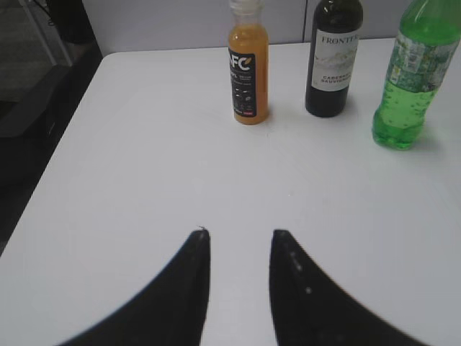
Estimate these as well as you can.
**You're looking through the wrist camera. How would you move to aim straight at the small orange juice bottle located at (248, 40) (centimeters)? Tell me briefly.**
Move 1.5 cm to the right and 6.2 cm up.

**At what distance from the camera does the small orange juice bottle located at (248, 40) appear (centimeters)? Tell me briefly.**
Roughly 43.1 cm from the viewpoint.

